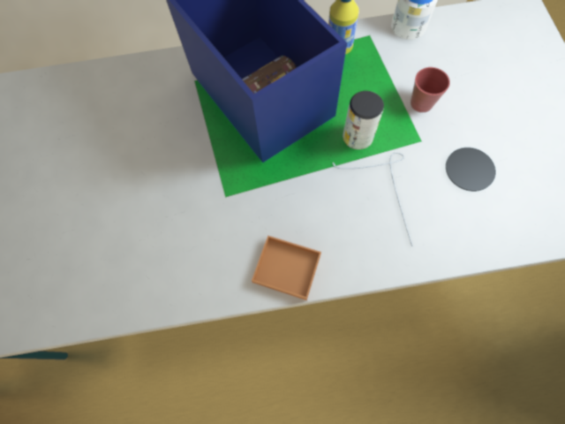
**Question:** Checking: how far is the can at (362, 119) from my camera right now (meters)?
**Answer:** 0.766

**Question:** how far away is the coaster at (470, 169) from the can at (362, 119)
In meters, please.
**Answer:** 0.270

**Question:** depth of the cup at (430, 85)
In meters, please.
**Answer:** 0.888

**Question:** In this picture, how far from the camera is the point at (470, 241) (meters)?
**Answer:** 0.793

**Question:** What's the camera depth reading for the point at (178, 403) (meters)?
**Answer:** 1.427

